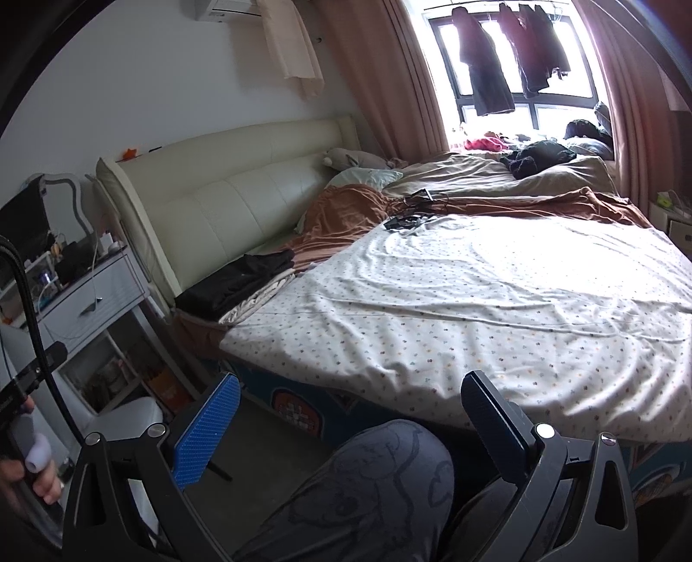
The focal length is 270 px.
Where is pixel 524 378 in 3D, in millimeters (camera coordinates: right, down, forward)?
(234, 108, 293)

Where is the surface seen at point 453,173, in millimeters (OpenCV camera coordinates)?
(587, -711, 1318)

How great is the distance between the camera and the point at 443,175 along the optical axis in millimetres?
1325

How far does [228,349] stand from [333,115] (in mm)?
2022

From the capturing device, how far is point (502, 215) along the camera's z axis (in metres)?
0.845

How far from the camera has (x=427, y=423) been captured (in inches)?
13.33

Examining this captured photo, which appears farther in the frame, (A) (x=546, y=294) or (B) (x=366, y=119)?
(B) (x=366, y=119)

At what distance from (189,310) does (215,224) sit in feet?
1.703

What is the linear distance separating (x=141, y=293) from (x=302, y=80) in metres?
1.819

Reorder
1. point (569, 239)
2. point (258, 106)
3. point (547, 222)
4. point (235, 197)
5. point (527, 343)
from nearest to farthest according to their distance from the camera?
point (527, 343) < point (569, 239) < point (547, 222) < point (235, 197) < point (258, 106)

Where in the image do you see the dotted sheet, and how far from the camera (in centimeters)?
(454, 311), 44.5 centimeters

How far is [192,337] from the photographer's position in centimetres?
76.4

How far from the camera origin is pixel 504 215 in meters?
0.841

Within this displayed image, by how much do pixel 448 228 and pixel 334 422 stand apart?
0.692 meters

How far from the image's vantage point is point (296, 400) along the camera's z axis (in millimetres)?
587

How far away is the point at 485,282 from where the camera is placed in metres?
0.496

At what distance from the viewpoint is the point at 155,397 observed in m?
0.855

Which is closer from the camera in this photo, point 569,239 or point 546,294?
point 546,294
